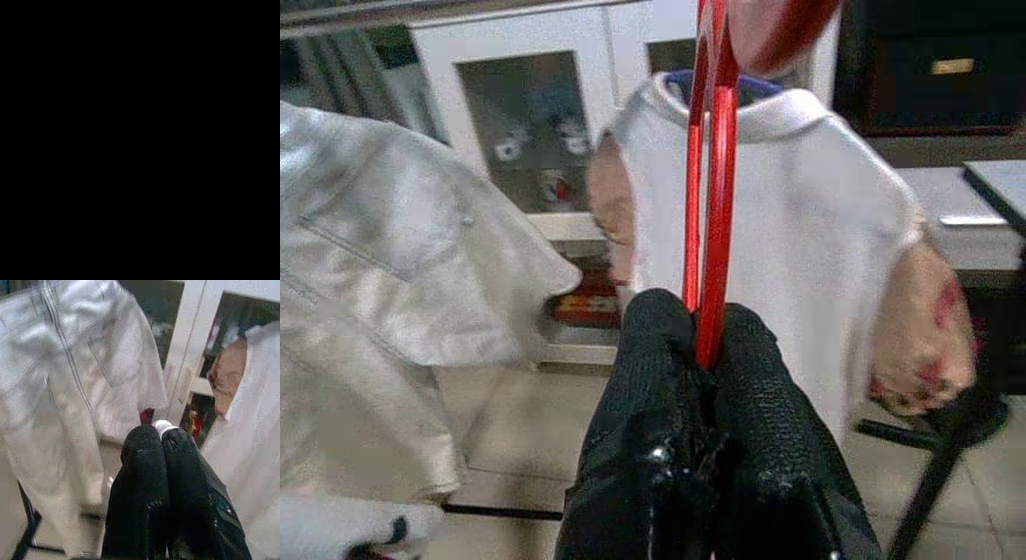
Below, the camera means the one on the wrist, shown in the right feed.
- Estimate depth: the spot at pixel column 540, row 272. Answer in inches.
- Its depth is about 28.3 in.
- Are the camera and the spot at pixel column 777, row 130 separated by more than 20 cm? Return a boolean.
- true
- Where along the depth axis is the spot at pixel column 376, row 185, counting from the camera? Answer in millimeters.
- Somewhere near 543 mm.
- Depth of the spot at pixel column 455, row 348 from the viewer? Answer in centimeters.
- Approximately 63.6 cm.
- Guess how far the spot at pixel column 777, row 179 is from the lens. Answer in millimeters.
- 401 mm or so.
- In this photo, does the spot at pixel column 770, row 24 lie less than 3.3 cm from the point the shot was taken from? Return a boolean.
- false
